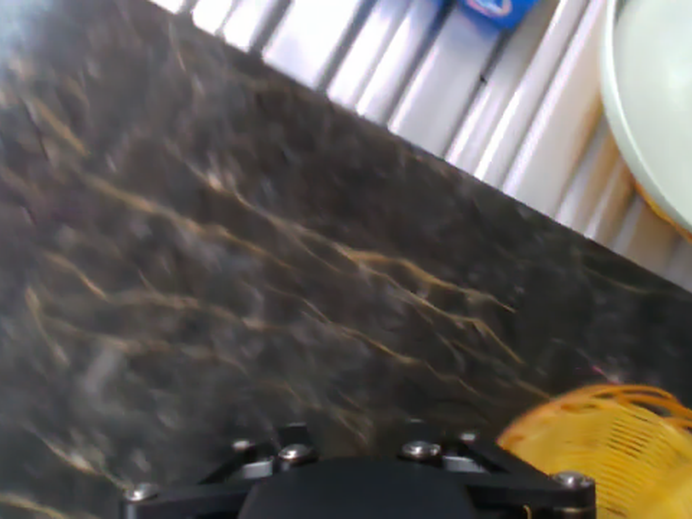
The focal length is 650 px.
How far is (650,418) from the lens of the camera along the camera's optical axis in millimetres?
356

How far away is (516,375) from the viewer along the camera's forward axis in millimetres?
365

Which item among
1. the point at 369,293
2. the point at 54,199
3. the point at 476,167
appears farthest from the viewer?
the point at 476,167

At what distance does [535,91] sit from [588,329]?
0.14 metres

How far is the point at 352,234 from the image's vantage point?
1.142 feet

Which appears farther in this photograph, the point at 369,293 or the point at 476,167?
the point at 476,167

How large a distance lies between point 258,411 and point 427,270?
116 mm

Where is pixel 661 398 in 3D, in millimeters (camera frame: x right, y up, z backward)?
(188, -83, -384)

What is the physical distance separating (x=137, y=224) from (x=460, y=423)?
19.8 centimetres

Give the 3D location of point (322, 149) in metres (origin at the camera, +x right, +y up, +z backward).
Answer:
(-0.013, 0.059, -0.348)

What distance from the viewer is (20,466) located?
0.993ft

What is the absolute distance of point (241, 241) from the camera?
13.13 inches

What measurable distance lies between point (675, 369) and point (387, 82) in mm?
243

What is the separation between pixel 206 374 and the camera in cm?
32.5

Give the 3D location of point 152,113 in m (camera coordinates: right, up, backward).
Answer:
(-0.096, 0.073, -0.328)

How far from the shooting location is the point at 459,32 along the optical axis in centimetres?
37.8

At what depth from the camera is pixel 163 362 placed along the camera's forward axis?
0.32m

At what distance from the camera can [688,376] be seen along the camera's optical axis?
15.41 inches

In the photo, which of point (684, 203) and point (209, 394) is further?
point (684, 203)

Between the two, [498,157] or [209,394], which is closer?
[209,394]

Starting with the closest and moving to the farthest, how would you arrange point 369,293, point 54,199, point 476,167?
point 54,199, point 369,293, point 476,167

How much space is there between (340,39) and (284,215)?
104mm

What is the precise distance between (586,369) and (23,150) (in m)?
0.32
